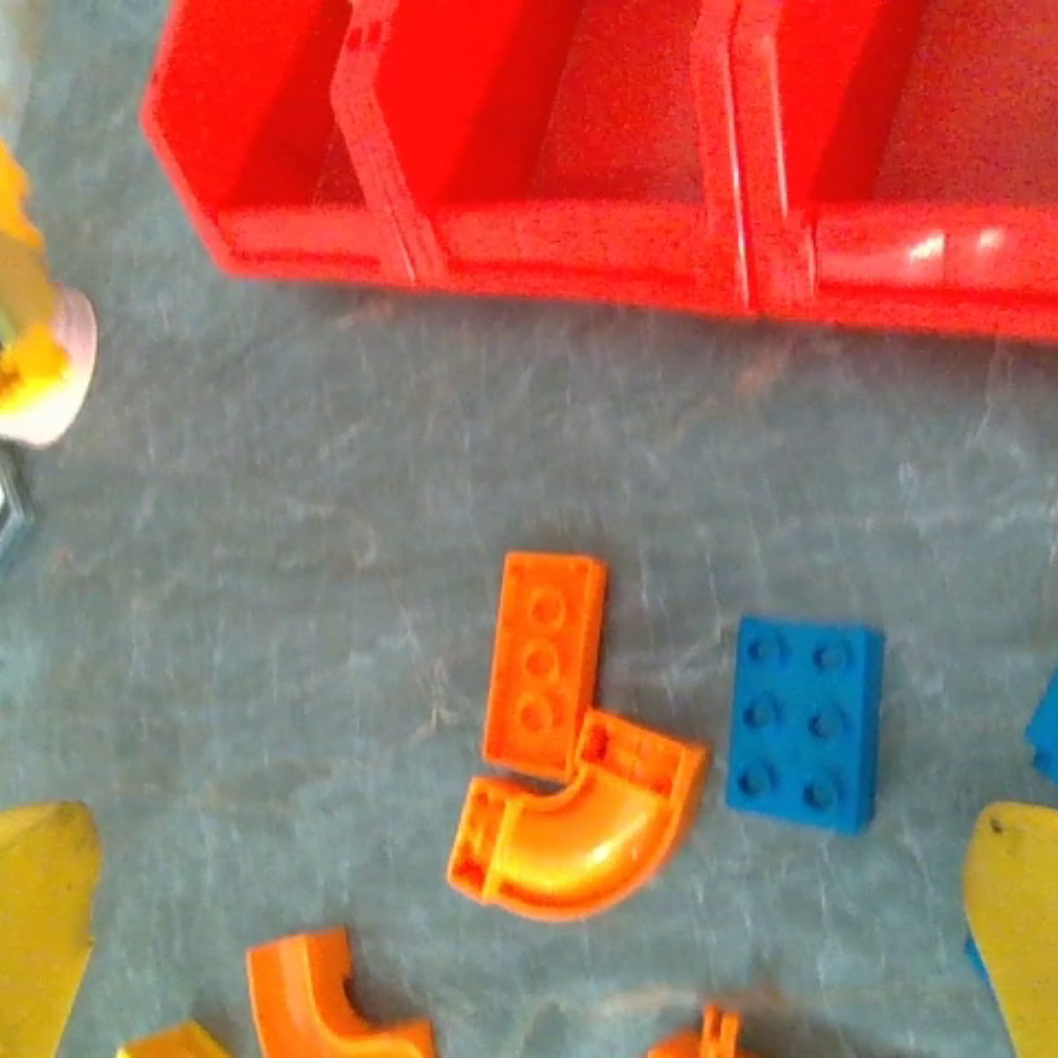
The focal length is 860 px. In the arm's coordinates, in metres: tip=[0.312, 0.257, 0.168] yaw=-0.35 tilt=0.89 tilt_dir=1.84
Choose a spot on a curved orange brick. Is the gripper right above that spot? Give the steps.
Curved orange brick: at (554, 858)
Where the gripper would land: (873, 780)
Offset right in the picture ≈ -0.089 m
Offset up in the picture ≈ -0.024 m
Picture right, in the arm's axes = (cos(yaw), sin(yaw)) = (cos(-0.35), sin(-0.35)) = (0.939, -0.343)
Picture up, in the arm's axes = (-sin(yaw), cos(yaw)) = (0.343, 0.939)
Move = offset right × picture right + offset up × picture up = -0.089 × (0.939, -0.343) + (-0.024) × (0.343, 0.939) = (-0.092, 0.008) m
New position = tip + move = (0.312, 0.257) + (-0.092, 0.008) = (0.220, 0.265) m
Length of the move = √((-0.092)² + 0.008²) = 0.092 m
Lined up (within 0.02 m)? 0.092 ≥ 0.02, so no
